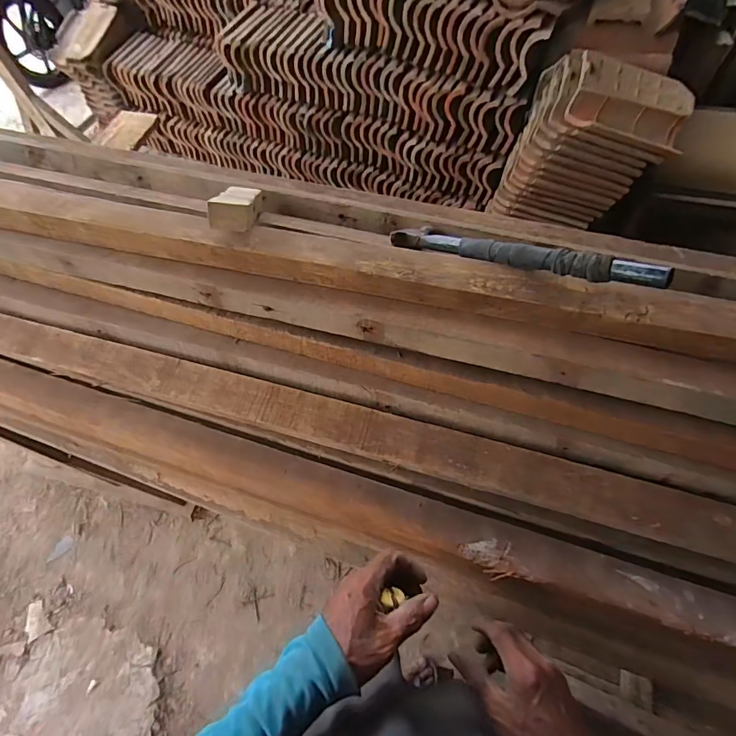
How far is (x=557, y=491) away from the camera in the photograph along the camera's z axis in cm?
48.7

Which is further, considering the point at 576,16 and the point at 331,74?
the point at 331,74

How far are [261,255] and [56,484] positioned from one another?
4.680 feet

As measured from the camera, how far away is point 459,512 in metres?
0.531

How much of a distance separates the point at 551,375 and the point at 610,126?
1.072m

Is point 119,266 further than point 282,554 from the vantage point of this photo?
No

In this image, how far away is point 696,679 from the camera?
515 millimetres

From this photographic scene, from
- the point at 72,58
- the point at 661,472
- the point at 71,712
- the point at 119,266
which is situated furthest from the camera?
the point at 72,58

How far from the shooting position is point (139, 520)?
54.68 inches

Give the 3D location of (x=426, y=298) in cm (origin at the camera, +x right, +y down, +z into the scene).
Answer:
(7.1, -8.5, 51.2)

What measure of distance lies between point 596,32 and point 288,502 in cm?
152.6

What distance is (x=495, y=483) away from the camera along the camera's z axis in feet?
1.636

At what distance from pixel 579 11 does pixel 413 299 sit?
1.268 m

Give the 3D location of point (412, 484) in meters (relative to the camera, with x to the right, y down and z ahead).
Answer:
(0.058, 0.152, 0.548)

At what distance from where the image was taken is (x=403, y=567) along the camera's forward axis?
43.5 centimetres

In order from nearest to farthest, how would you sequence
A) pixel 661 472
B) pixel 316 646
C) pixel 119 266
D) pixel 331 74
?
pixel 316 646 < pixel 661 472 < pixel 119 266 < pixel 331 74

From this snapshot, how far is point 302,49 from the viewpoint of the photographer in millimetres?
1560

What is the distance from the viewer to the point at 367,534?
539 mm

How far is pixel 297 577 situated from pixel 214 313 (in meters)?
1.021

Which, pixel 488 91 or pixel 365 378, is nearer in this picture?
pixel 365 378

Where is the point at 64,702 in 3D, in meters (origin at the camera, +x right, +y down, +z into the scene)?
(-0.820, 0.902, 1.137)

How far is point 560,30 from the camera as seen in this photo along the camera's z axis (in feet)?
3.916

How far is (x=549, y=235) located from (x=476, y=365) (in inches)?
12.22
